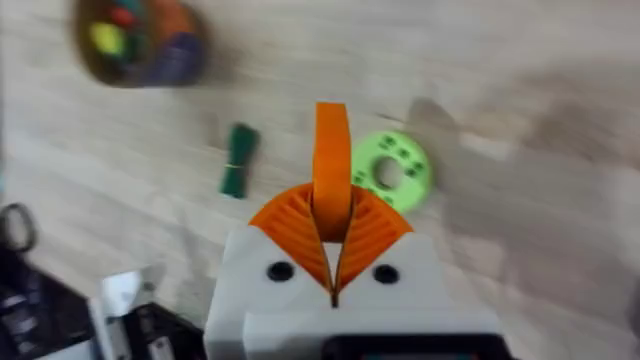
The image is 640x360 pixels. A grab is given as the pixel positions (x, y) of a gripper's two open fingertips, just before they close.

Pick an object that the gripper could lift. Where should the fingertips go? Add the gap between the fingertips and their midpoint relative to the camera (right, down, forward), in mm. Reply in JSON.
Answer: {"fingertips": [[224, 150], [264, 159]], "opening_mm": 65, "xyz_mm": [-108, -27, 488]}

